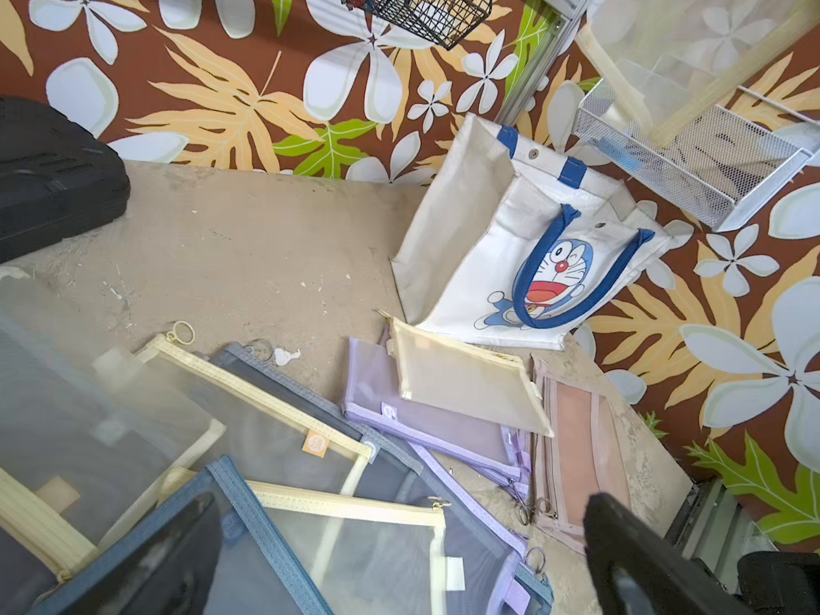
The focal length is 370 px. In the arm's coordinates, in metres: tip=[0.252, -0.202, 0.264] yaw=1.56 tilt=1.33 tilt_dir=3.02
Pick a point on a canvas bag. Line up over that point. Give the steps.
Canvas bag: pixel (473, 248)
Spot straight below the gripper: below the picture
Error right in the picture ~ 0.132 m
Error up in the picture ~ 0.322 m
Picture right, in the arm's axes = (cos(yaw), sin(yaw)) = (cos(1.56), sin(1.56)) = (0.011, 1.000)
Picture up, in the arm's axes = (-sin(yaw), cos(yaw)) = (-1.000, 0.011)
Move = error right * picture right + error up * picture up = 0.132 * (0.011, 1.000) + 0.322 * (-1.000, 0.011) = (-0.321, 0.136) m
New position = tip + move = (0.252, -0.202) + (-0.321, 0.136) = (-0.069, -0.066) m
Distance to move = sqrt((-0.321)**2 + 0.136**2) = 0.349 m
Lined up before moving (within 0.02 m)? 0.349 >= 0.02, so no
